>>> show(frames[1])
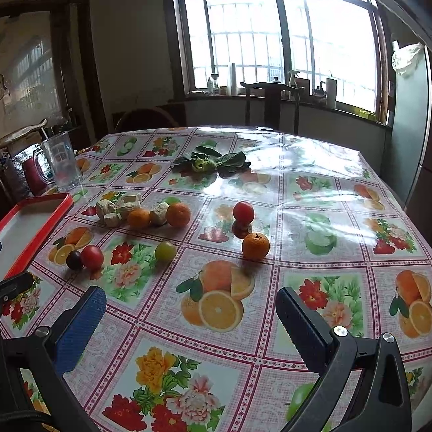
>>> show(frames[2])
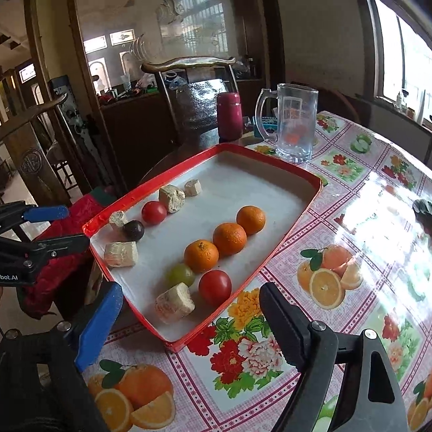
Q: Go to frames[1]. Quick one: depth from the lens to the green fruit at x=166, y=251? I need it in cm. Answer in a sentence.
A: The z-distance from the camera to the green fruit at x=166, y=251 is 24.7 centimetres.
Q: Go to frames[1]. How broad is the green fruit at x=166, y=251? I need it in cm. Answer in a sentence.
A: Measured across, the green fruit at x=166, y=251 comes to 2.6 centimetres.
